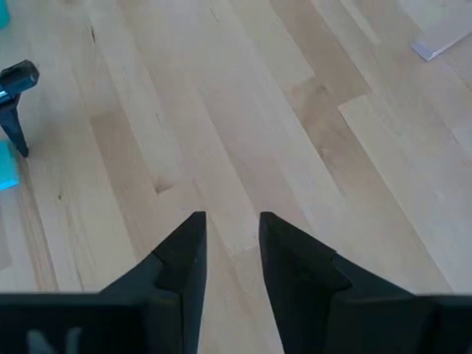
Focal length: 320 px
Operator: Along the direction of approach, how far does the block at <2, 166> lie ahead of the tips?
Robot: approx. 0.268 meters
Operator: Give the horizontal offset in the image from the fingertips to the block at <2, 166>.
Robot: left 0.260 meters
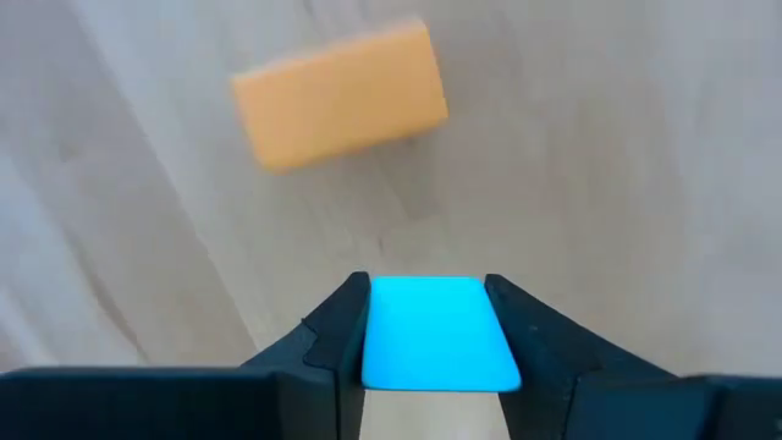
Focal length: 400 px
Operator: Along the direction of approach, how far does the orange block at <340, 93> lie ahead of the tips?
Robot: approx. 0.030 meters
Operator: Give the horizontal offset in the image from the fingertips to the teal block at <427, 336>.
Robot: left 0.003 meters
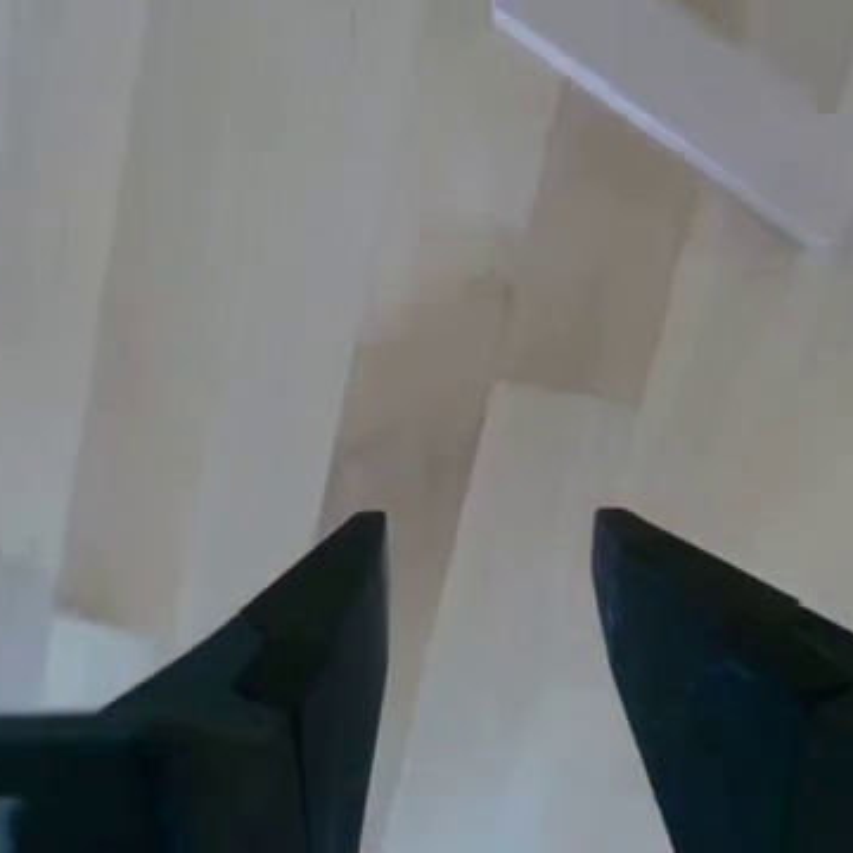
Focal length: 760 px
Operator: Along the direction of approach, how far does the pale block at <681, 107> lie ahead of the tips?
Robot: approx. 0.159 meters
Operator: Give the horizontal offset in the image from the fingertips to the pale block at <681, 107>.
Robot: right 0.070 meters
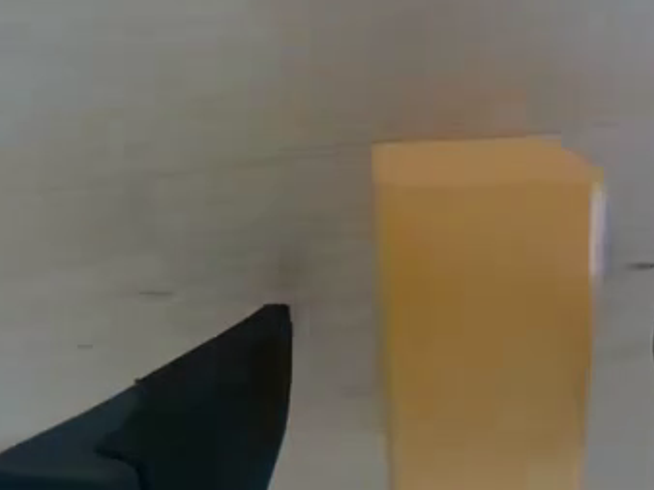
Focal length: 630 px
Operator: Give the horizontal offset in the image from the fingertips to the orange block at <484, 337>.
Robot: right 0.001 meters
